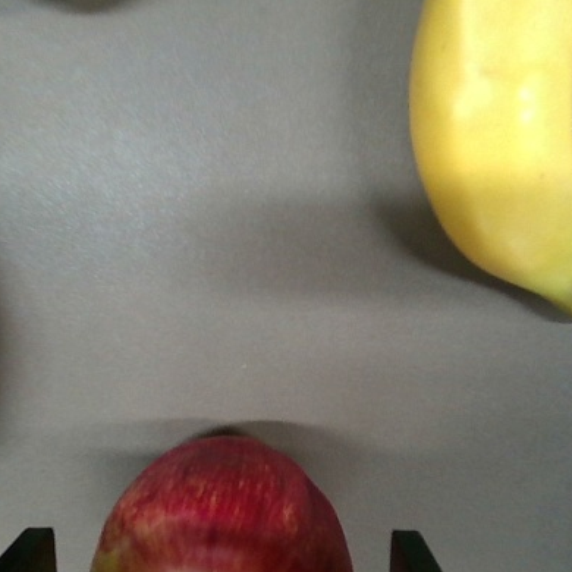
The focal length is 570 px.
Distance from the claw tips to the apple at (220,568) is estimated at 0.034 m.
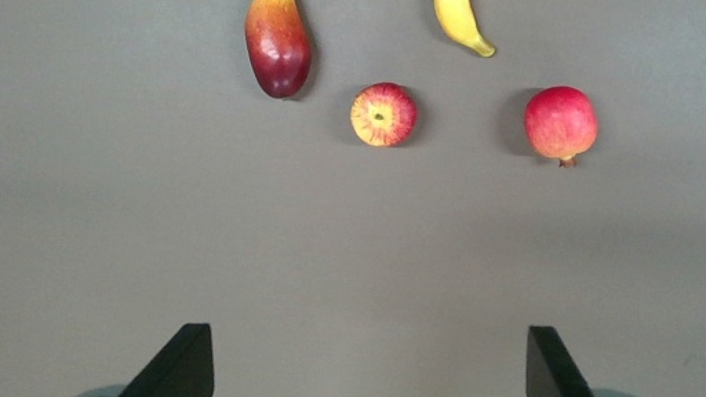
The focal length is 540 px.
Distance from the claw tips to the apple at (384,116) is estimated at 0.409 m.
